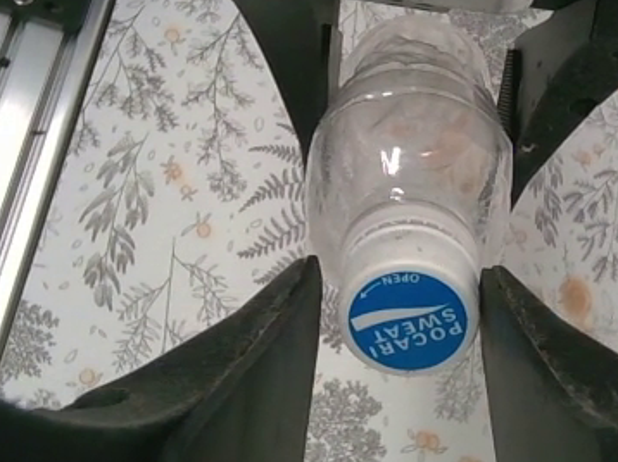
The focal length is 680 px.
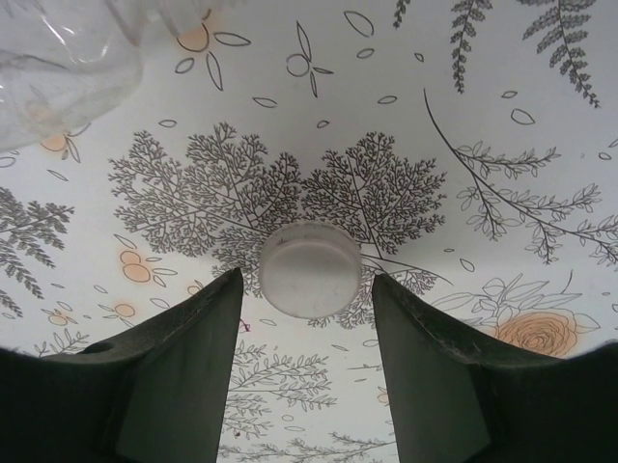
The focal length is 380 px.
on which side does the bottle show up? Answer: left
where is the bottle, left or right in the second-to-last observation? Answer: right
